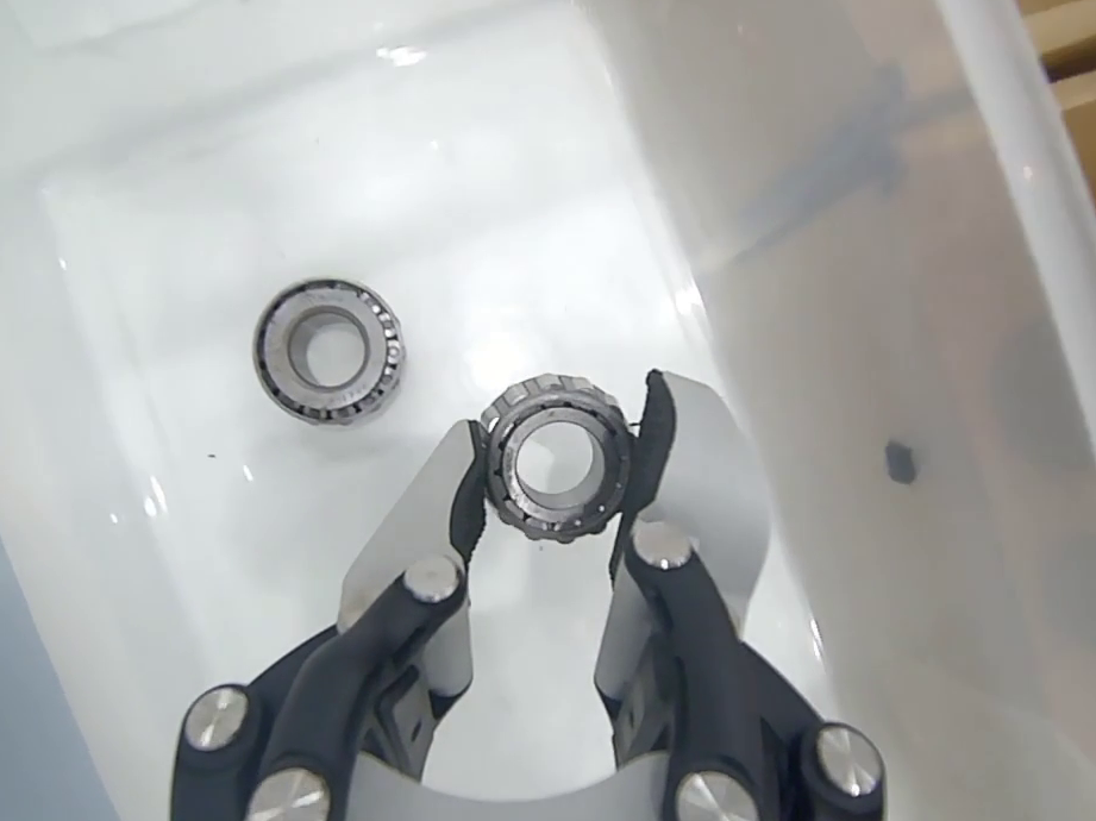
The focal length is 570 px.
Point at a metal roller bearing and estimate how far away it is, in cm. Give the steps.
Location: (533, 405)
Edges: (552, 375), (565, 542)
Apparent size = sqrt((565 - 552)^2 + (542 - 375)^2) = 168 px
Actual size ≈ 3.6 cm
Depth = focal length * actual size / apparent size = 570 * 3.6 / 168 = 12.2 cm
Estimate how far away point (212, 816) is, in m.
0.063
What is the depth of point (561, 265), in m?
0.166
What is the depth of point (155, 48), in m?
0.133
